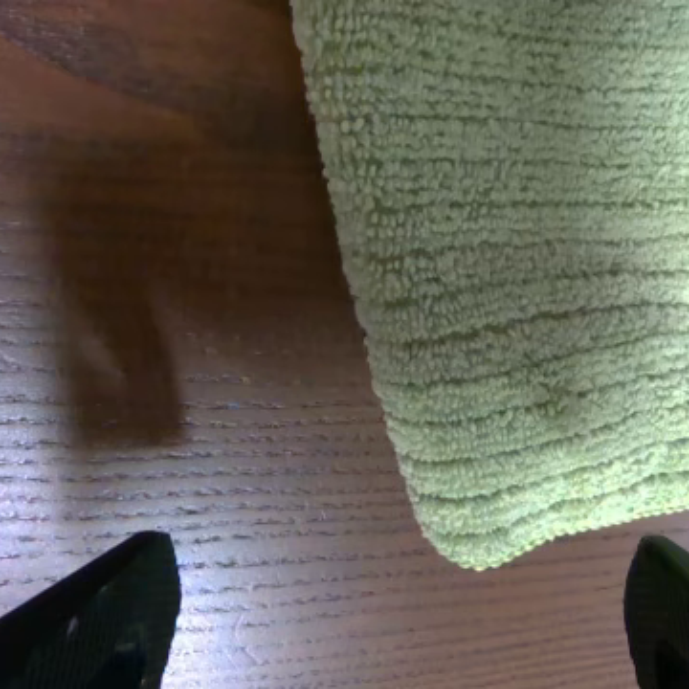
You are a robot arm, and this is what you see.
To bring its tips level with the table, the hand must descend 3.3 cm.
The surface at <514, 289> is 0.0 cm above the table.
